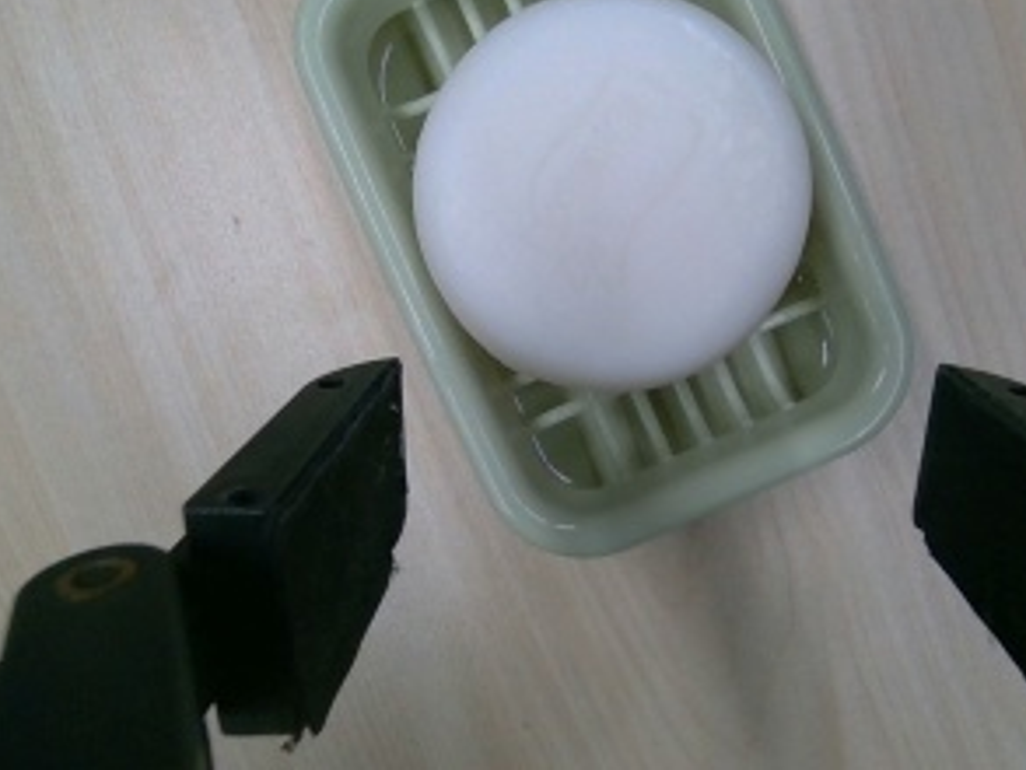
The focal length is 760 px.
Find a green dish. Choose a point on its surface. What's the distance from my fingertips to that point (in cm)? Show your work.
Where the fingertips would meet: at (647, 393), depth ≈ 11.2 cm
Green dish: at (852, 390), depth ≈ 14.3 cm
Forward = object depth − fingertip depth = 14.3 − 11.2 = 3.1 cm
Right of the fingertips ≈ 4.1 cm
Down from the fingertips ≈ 0.1 cm
Distance = √(forward² + right² + down²) = √(3.1² + 4.1² + 0.1²) = 5.1 cm
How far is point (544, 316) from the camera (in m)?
0.12
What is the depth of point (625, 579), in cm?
17.5
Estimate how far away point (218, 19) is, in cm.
17.0
